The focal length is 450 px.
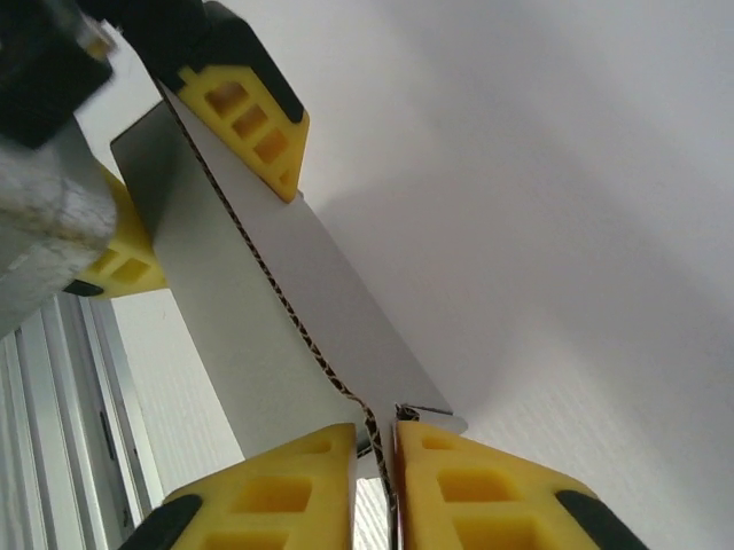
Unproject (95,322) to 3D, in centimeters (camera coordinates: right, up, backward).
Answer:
(-20.0, -3.5, -32.4)

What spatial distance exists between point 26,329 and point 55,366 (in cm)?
4.8

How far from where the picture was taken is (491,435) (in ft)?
0.672

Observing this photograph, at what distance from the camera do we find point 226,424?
0.257m

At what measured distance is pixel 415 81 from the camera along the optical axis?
0.274 metres

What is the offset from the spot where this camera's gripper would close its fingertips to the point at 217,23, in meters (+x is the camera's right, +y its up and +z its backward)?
(-0.035, 0.092, -0.005)

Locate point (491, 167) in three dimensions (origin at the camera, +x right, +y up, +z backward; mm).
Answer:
(66, 57, -241)

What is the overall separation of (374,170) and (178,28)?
0.584ft

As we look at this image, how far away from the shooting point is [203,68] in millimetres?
104

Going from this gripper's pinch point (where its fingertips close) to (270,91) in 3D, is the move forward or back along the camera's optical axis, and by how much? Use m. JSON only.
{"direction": "forward", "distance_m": 0.025}

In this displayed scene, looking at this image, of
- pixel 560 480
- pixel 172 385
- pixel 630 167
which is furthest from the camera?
pixel 172 385

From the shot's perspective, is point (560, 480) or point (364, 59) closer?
point (560, 480)

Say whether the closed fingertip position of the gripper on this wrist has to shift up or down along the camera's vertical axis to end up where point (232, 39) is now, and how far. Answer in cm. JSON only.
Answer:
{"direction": "up", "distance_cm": 9.0}

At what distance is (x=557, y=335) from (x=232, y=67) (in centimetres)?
17.5

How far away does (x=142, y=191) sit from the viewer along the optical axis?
0.432 ft

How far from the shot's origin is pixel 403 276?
0.242m

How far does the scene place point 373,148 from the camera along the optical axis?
0.272 meters

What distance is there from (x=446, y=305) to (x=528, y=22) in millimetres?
173

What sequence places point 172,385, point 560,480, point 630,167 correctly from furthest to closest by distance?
point 172,385, point 630,167, point 560,480

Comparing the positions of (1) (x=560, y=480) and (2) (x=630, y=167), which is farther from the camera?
(2) (x=630, y=167)

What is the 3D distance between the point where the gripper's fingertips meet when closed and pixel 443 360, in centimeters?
13.3

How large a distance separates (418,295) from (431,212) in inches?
1.84

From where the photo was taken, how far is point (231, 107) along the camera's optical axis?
4.68 inches

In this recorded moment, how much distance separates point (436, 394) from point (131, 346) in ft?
0.691

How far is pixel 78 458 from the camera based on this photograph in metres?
0.289

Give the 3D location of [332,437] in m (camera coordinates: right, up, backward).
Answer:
(-0.007, -0.030, -0.083)
